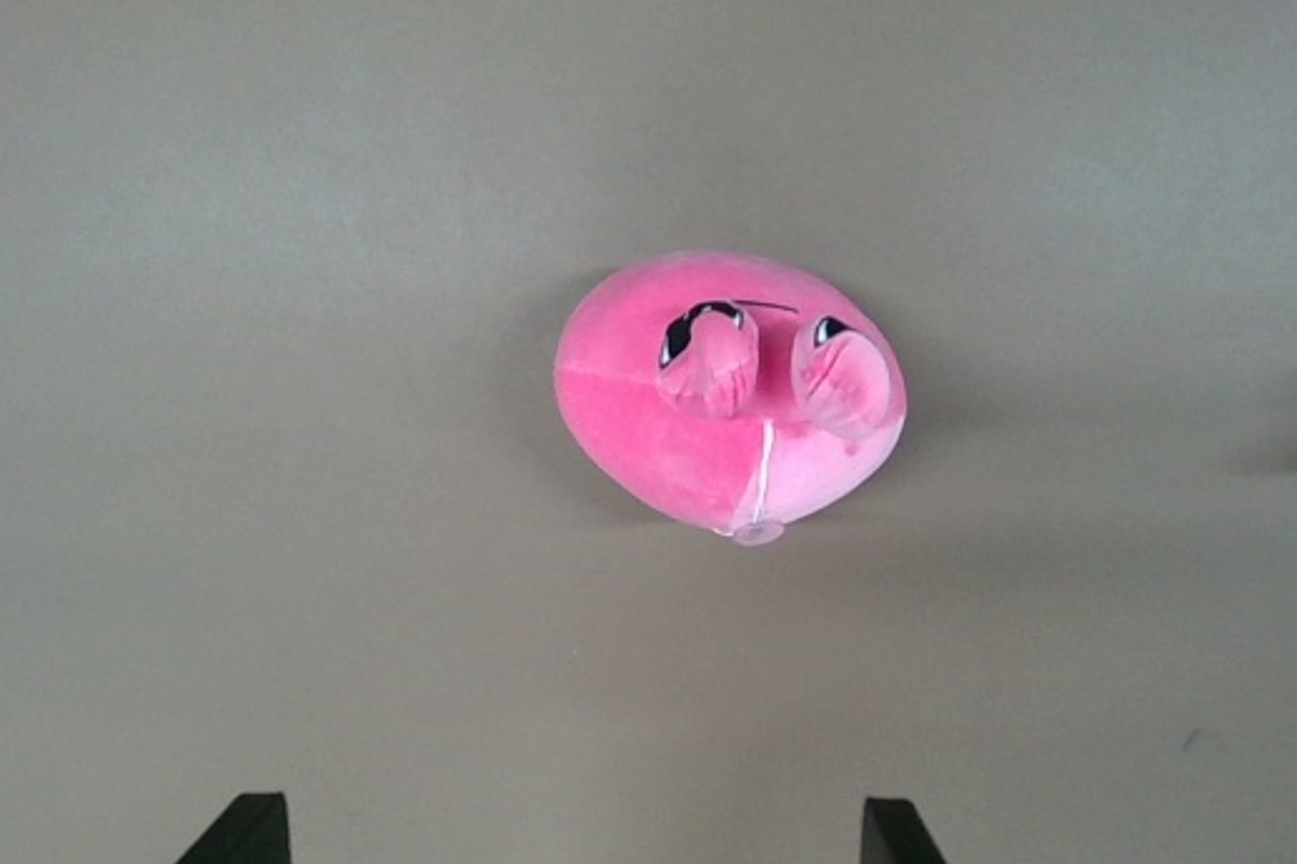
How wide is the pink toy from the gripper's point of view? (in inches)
About 6.5 in
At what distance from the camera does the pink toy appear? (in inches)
About 16.5 in
